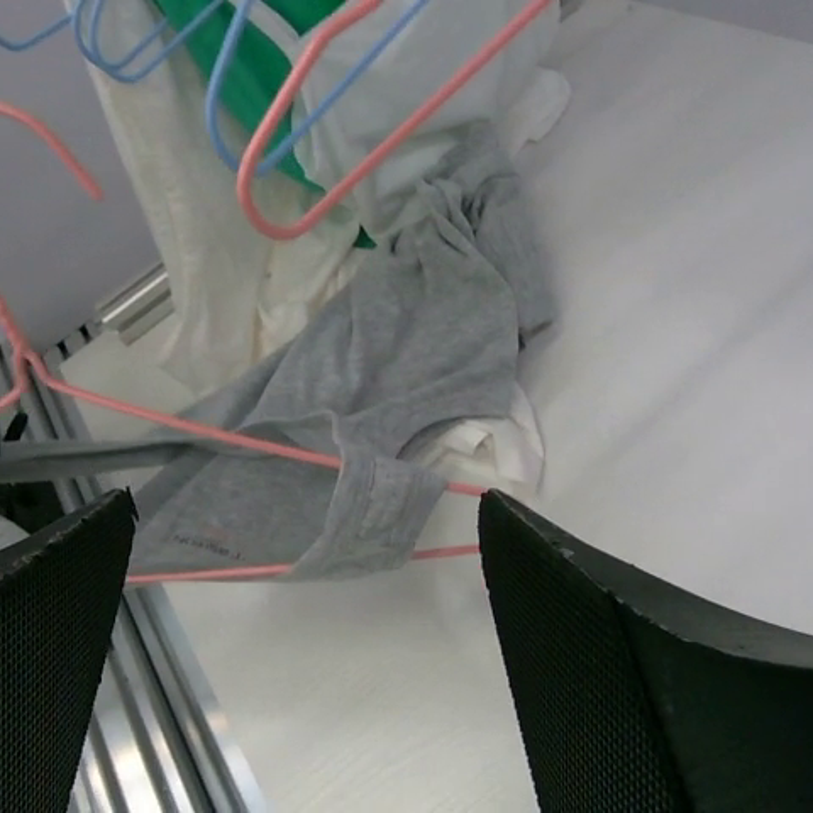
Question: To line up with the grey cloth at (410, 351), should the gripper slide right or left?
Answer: right

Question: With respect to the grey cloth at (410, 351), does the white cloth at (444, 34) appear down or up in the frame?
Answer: up

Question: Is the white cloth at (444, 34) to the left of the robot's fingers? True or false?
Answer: False.

